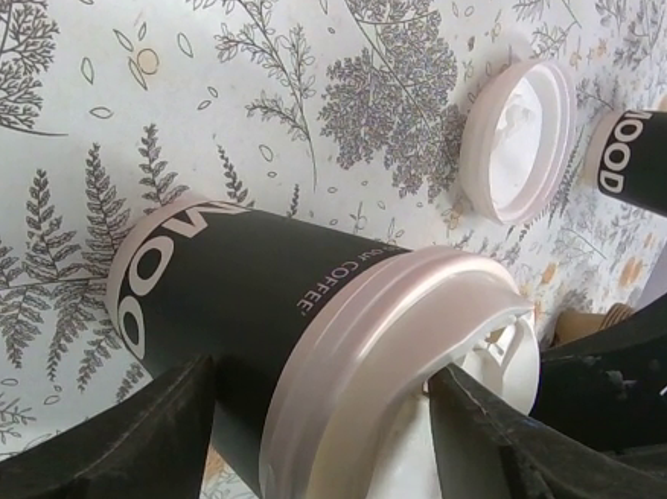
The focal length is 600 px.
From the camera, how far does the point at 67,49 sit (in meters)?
0.17

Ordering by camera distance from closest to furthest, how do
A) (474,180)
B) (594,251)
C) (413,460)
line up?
1. (413,460)
2. (474,180)
3. (594,251)

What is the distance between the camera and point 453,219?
0.35 metres

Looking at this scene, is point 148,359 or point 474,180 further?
point 474,180

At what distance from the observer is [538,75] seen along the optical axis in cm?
34.0

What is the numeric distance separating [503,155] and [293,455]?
0.27 metres

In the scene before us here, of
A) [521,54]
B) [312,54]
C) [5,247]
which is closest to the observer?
[5,247]

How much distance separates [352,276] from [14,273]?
0.344 feet

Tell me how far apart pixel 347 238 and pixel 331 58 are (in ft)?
0.35

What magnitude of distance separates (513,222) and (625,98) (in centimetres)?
21.5

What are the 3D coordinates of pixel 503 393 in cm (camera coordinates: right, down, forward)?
(4.7, 4.0, 16.2)

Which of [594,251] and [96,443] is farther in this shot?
[594,251]

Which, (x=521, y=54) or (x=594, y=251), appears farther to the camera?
(x=594, y=251)

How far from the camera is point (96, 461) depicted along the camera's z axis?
79 millimetres

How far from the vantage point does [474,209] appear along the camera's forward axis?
0.36 m

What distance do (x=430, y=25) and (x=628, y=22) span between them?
24.2 centimetres

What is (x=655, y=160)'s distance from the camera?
430 millimetres

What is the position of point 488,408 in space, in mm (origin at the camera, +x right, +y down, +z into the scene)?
(28, 28, 105)

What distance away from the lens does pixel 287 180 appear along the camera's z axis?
24.3 cm

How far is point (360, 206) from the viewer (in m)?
0.28

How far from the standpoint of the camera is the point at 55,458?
0.260 feet

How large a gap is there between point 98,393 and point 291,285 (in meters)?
0.11

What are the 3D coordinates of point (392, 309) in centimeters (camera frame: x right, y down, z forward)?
(1.2, 1.3, 12.4)
